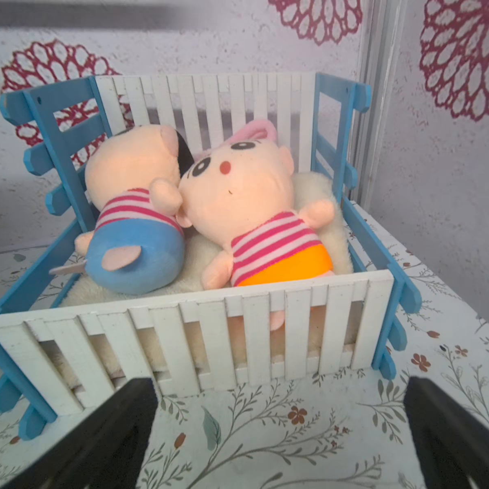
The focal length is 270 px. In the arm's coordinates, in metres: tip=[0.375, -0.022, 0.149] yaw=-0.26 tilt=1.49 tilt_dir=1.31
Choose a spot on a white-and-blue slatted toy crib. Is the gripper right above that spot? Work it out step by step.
White-and-blue slatted toy crib: at (188, 309)
Where the gripper would land: below the image
Error right in the image ≈ -0.065 m
Error up in the image ≈ 0.083 m
Image right, in the arm's axes = (cos(yaw), sin(yaw)) = (cos(-0.26), sin(-0.26)) = (0.966, -0.257)
Image up, in the arm's axes = (-sin(yaw), cos(yaw)) = (0.257, 0.966)
Move = error right × image right + error up × image up = -0.065 × (0.966, -0.257) + 0.083 × (0.257, 0.966) = (-0.041, 0.097) m
Target = tip + move = (0.375, -0.022) + (-0.041, 0.097) = (0.334, 0.075) m
Distance to move = √((-0.041)² + 0.097²) = 0.105 m
Lined up (within 0.02 m)? 0.105 ≥ 0.02, so no
